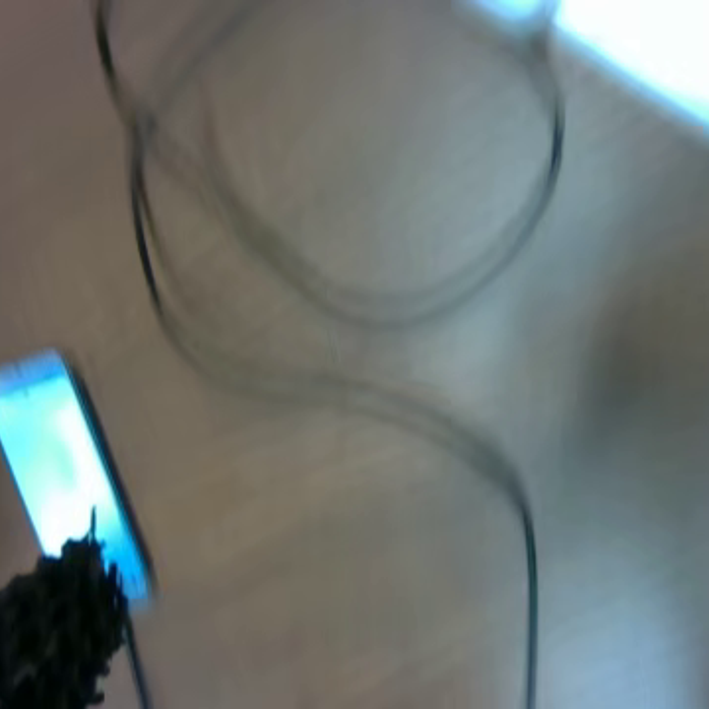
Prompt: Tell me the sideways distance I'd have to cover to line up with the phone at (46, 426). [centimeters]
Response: 26.3 cm to the left.

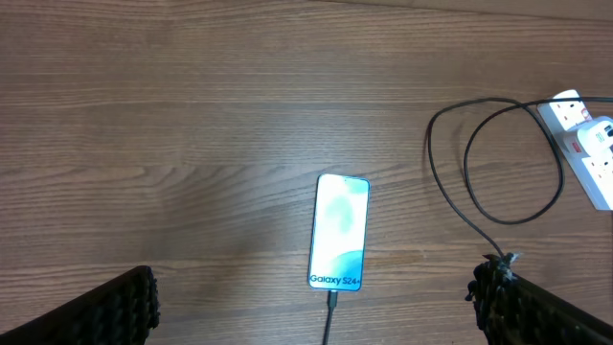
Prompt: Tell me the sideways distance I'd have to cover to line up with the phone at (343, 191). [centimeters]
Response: 5.1 cm to the right.

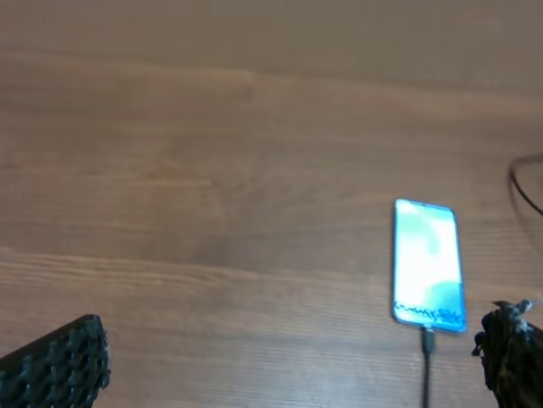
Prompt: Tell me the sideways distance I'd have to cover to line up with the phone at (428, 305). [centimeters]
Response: 15.2 cm to the right.

